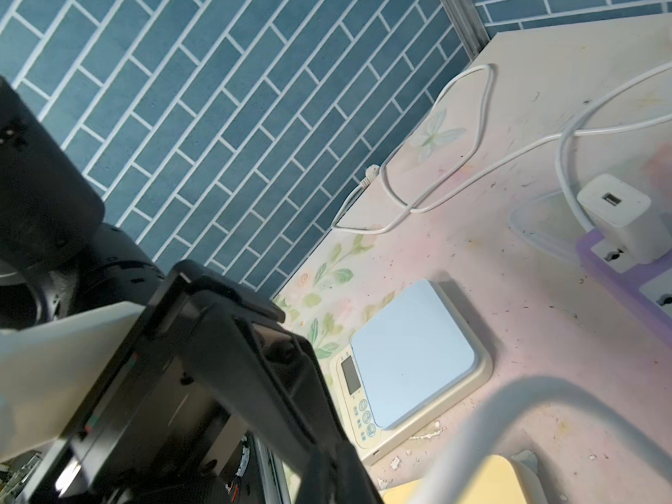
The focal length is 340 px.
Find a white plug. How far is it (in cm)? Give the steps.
Location: (620, 209)
Endpoints: (596, 177), (658, 258)
Span in pixels = sqrt((658 - 596)^2 + (258 - 177)^2) = 102 px
Actual span: about 7.4 cm
Depth = focal length * actual span / span in pixels = 340 * 7.4 / 102 = 24.7 cm
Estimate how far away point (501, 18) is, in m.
0.601
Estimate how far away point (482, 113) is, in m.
0.528
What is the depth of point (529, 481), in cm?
25.9
